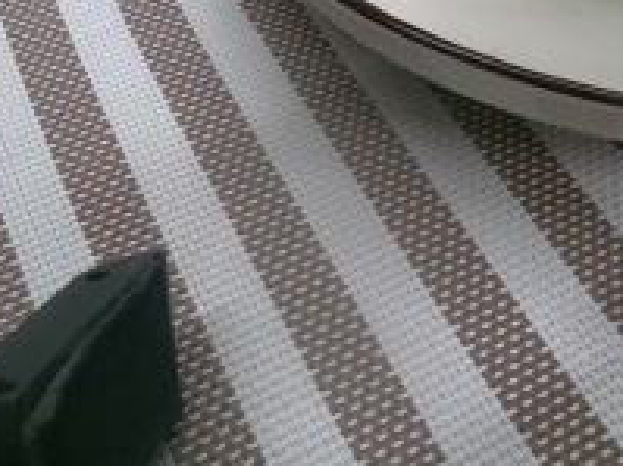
Q: Estimate depth: the striped mat @ 333,261.
A) 11 centimeters B) 17 centimeters
A: A) 11 centimeters
Q: How far is it from the surface at 302,98 over to the surface at 612,220?
A) 2 centimeters B) 6 centimeters C) 3 centimeters
A: B) 6 centimeters
Q: is the surface at 605,48 closer than 20 centimeters to the camera
A) Yes B) No
A: A) Yes
Q: Would you say the surface at 568,342 lies more than 7 centimeters from where the camera is?
A) Yes B) No
A: A) Yes
Q: What's the depth of the surface at 26,226 in this frame?
A) 12 centimeters B) 9 centimeters
A: A) 12 centimeters
Q: What's the range from the camera to the surface at 612,220?
A) 21 centimeters B) 39 centimeters C) 73 centimeters D) 11 centimeters
A: D) 11 centimeters
Q: Quick one: depth of the surface at 302,98?
A) 13 centimeters B) 7 centimeters
A: A) 13 centimeters
